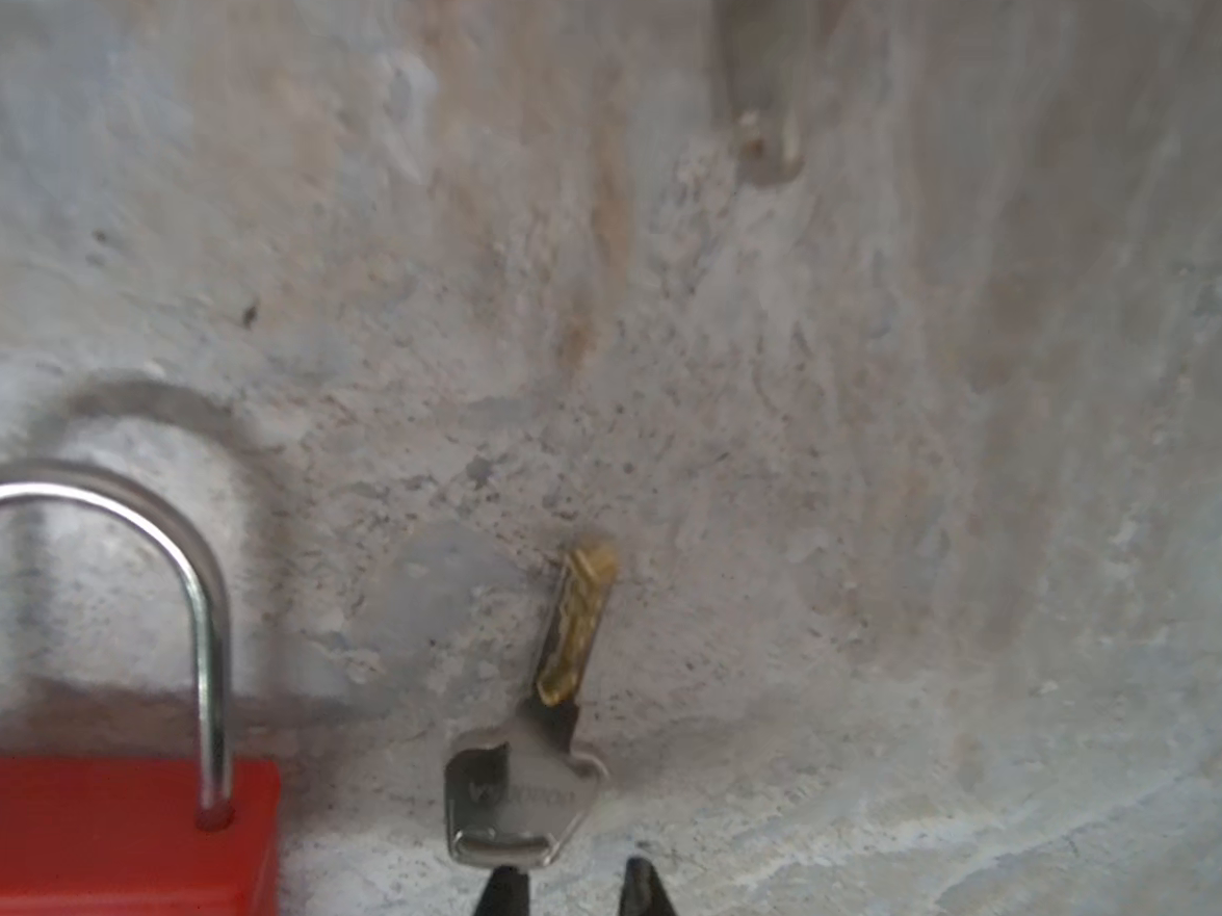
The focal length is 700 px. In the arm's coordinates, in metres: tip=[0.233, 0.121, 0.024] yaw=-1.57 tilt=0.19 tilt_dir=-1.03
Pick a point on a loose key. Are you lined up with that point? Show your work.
Loose key: pixel (528, 797)
Spot straight below the gripper: (533, 826)
Gap right in the picture ≈ -0.001 m
Gap up in the picture ≈ 0.005 m
Picture right, in the arm's axes = (cos(yaw), sin(yaw)) = (cos(-1.57), sin(-1.57)) = (0.001, -1.000)
Picture up, in the arm's axes = (-sin(yaw), cos(yaw)) = (1.000, 0.001)
Move = gap right × picture right + gap up × picture up = -0.001 × (0.001, -1.000) + 0.005 × (1.000, 0.001) = (0.005, 0.001) m
Goal = tip + move = (0.233, 0.121) + (0.005, 0.001) = (0.238, 0.122) m
Length of the move = √(0.005² + 0.001²) = 0.005 m
Lined up (within 0.02 m)? 0.005 < 0.02, so yes
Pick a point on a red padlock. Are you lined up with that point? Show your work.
Red padlock: pixel (58, 914)
Spot straight below the gripper: (533, 826)
Gap right in the picture ≈ -0.054 m
Gap up in the picture ≈ 0.016 m (measured parallel to the ground, though from here the point appears below the landing spot)
Picture right, in the arm's axes = (cos(yaw), sin(yaw)) = (cos(-1.57), sin(-1.57)) = (0.001, -1.000)
Picture up, in the arm's axes = (-sin(yaw), cos(yaw)) = (1.000, 0.001)
Move = gap right × picture right + gap up × picture up = -0.054 × (0.001, -1.000) + 0.016 × (1.000, 0.001) = (0.016, 0.054) m
Goal = tip + move = (0.233, 0.121) + (0.016, 0.054) = (0.249, 0.175) m
Length of the move = √(0.016² + 0.054²) = 0.056 m
Lined up (within 0.02 m)? 0.056 ≥ 0.02, so no
